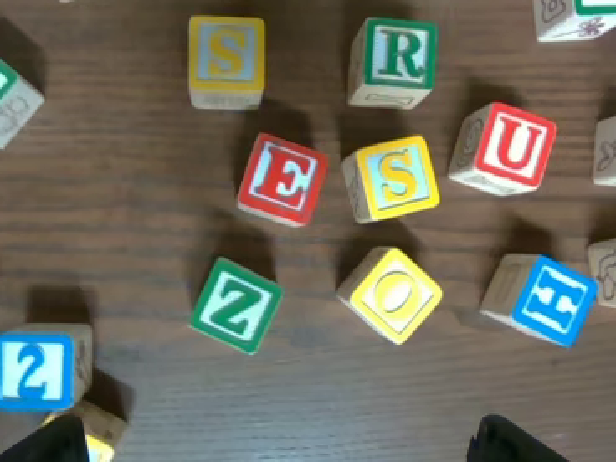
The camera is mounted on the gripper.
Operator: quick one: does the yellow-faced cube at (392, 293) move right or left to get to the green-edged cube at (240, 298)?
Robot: left
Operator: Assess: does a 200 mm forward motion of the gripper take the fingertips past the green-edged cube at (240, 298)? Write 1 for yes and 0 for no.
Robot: 1
